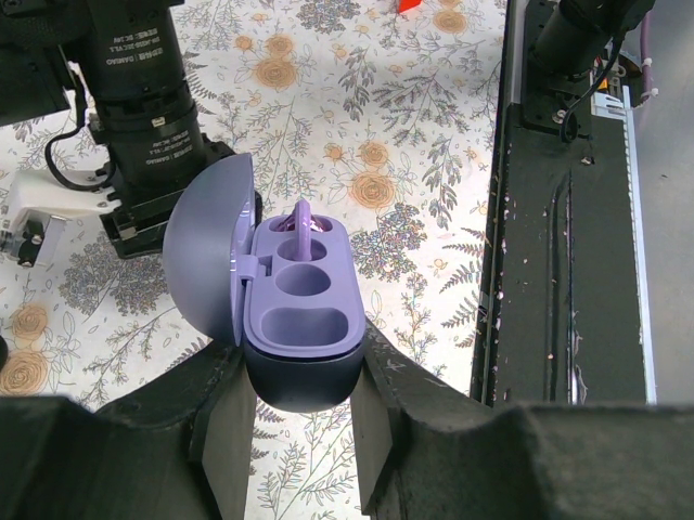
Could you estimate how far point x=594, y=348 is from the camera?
Its depth is about 393 millimeters.
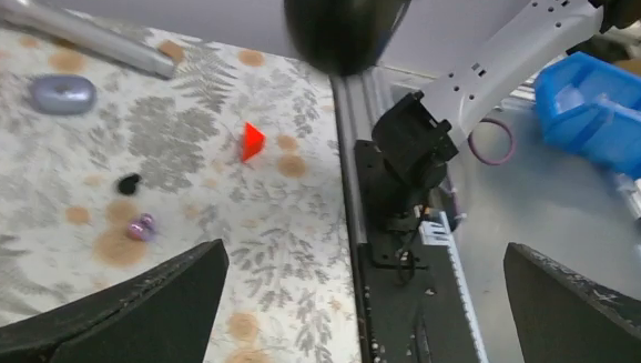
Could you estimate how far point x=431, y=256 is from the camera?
Its depth is about 564 millimeters.
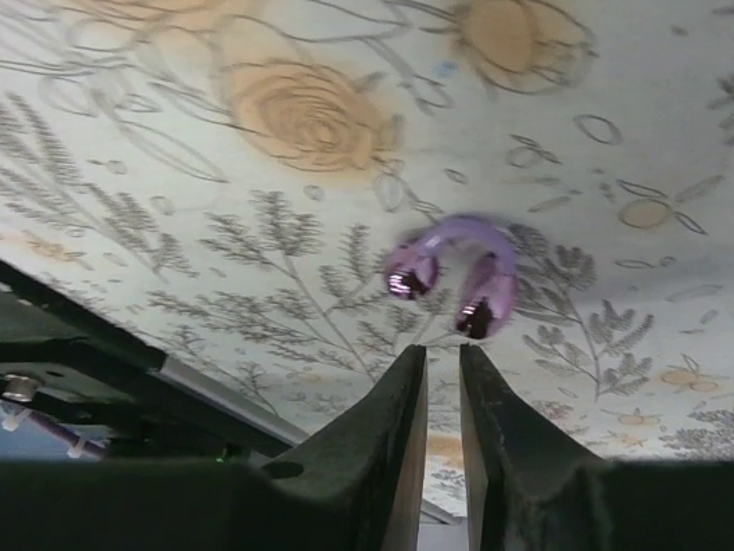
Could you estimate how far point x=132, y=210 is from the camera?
Its depth is about 142 millimeters.
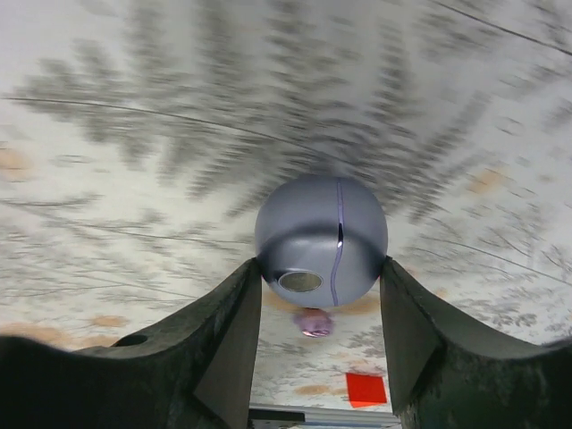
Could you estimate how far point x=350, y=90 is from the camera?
Its depth is about 120 millimeters.
